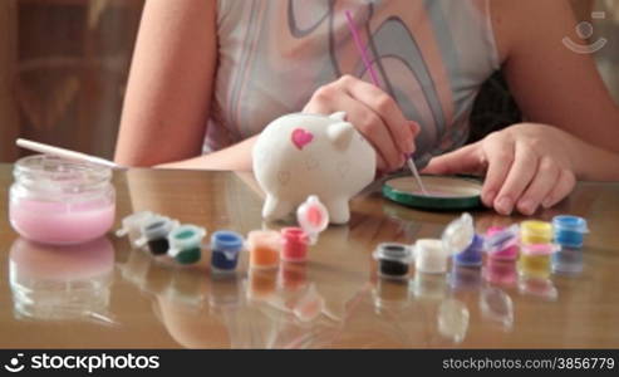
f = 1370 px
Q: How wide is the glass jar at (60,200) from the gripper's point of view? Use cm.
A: 7.1 cm
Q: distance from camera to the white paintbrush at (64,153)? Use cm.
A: 107.6 cm
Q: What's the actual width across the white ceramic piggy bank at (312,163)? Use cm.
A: 8.6 cm
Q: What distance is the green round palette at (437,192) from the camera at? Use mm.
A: 1085 mm
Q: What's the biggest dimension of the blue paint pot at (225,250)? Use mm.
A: 25 mm
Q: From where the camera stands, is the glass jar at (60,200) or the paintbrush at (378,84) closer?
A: the glass jar
